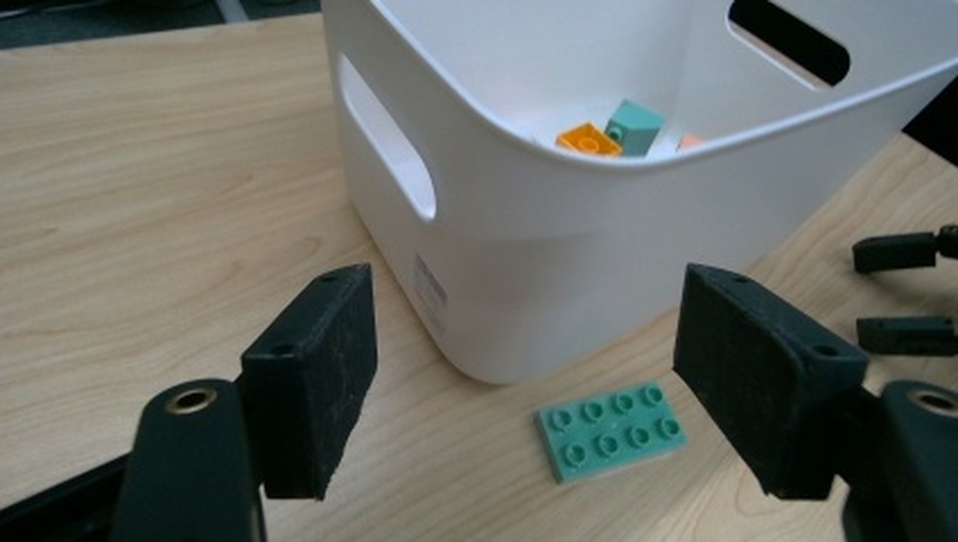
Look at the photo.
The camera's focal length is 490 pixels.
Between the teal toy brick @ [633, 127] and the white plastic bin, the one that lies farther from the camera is the teal toy brick.
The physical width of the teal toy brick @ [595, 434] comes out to 1.2 in.
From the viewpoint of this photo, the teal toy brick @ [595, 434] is 8.6 in away.
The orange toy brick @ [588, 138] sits 12.6 in from the camera.
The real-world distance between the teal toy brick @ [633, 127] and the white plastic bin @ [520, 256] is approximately 8.6 in.
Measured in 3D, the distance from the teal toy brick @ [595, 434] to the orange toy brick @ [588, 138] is 7.5 in.
